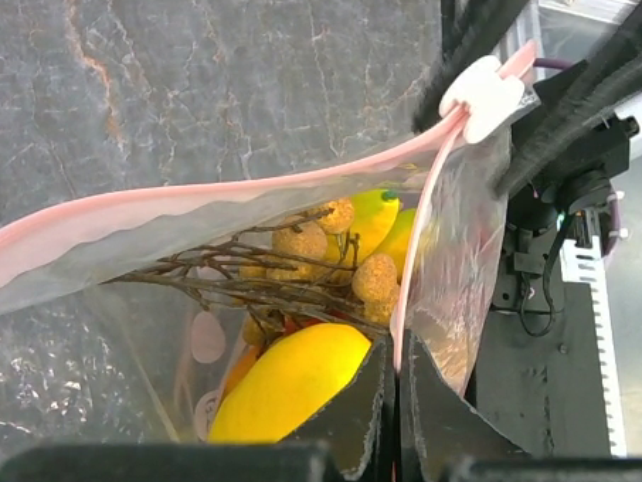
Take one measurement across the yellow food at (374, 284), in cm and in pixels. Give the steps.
Physical size ~ 2.2 cm
Edges: (374, 254), (374, 301)
Apparent size = 301 - 254 = 47 px
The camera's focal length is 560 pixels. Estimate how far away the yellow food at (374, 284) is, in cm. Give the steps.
Depth = focal length * physical size / apparent size = 560 * 2.2 / 47 = 26.2 cm
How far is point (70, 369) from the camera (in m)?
0.365
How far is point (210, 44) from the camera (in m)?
0.479
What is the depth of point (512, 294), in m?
0.459
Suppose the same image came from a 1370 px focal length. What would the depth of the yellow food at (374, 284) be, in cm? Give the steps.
Depth = focal length * physical size / apparent size = 1370 * 2.2 / 47 = 64.1 cm
